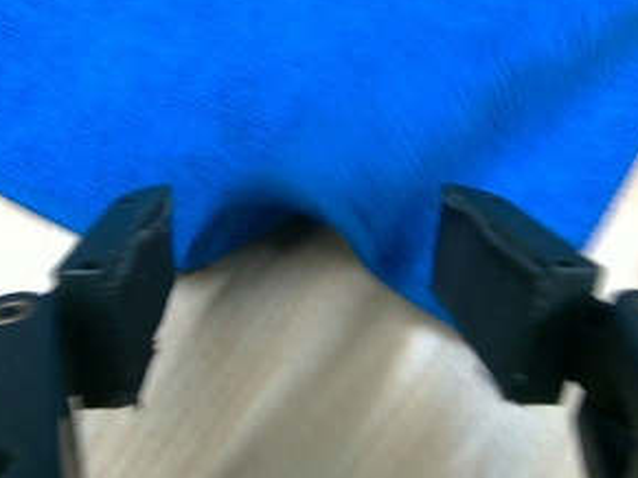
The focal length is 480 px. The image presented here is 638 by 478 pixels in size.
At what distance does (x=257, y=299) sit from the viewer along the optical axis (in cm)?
11.9

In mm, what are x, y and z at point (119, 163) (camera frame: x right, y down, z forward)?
(-51, -19, 116)

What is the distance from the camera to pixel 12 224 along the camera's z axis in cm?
11.9

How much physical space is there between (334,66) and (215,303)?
0.07 m

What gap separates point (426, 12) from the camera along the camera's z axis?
144 mm

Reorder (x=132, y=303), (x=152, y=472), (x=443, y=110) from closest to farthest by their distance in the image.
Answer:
1. (x=132, y=303)
2. (x=152, y=472)
3. (x=443, y=110)

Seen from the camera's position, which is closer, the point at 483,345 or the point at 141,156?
the point at 483,345

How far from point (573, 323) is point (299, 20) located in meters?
0.11

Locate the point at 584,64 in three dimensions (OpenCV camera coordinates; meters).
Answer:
(0.073, -0.049, 0.138)

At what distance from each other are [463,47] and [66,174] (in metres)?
0.11

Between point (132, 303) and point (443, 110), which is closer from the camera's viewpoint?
point (132, 303)

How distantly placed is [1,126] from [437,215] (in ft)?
0.38

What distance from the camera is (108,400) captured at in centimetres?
7.1

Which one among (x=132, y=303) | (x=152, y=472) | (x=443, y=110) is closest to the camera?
(x=132, y=303)

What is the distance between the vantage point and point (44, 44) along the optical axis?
128 millimetres

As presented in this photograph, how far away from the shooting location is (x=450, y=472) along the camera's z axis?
4.40 inches

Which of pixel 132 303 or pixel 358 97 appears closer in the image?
pixel 132 303

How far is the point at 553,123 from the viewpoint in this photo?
132 mm

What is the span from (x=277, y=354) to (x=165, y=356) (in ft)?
0.09

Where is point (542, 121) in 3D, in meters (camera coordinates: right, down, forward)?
(0.059, -0.031, 0.132)

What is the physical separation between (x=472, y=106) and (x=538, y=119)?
0.063 ft

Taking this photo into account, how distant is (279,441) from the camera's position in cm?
11.0

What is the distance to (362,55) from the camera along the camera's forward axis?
136 mm
